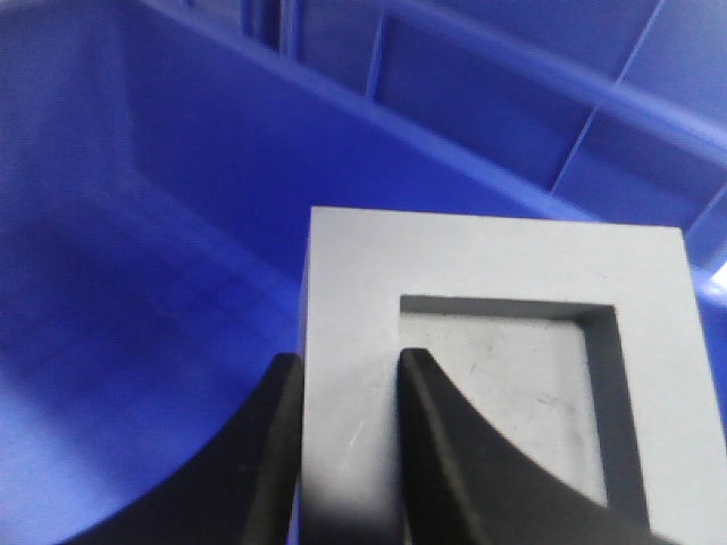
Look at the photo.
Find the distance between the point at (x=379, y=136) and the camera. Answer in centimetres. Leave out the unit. 32.7
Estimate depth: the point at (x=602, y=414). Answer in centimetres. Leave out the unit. 11.1
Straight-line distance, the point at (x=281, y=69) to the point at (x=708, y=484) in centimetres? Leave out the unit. 31.4
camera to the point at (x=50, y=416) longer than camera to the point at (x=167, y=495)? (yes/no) yes
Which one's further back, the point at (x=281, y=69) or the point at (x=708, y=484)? point at (x=281, y=69)
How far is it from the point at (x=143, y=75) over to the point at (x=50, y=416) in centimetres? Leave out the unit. 24.1
